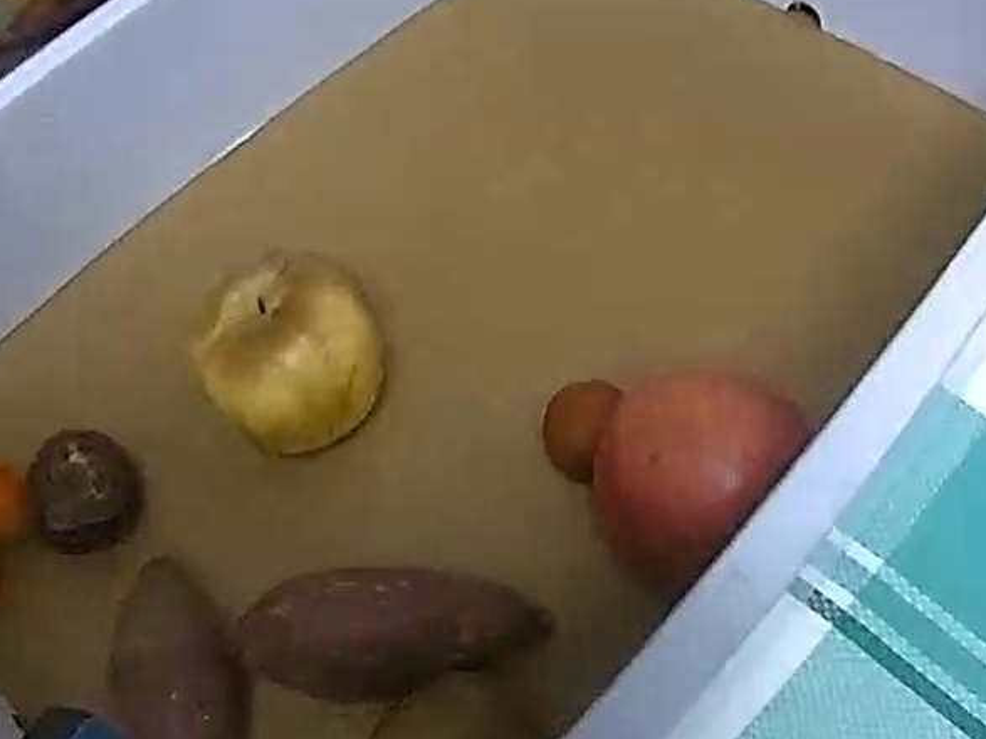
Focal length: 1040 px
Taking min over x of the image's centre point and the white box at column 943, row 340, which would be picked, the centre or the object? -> the centre
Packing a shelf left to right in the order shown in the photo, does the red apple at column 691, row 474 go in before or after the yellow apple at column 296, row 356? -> after
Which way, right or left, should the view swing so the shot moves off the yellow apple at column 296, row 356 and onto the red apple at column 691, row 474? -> right
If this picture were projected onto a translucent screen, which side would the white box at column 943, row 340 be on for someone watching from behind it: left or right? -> left
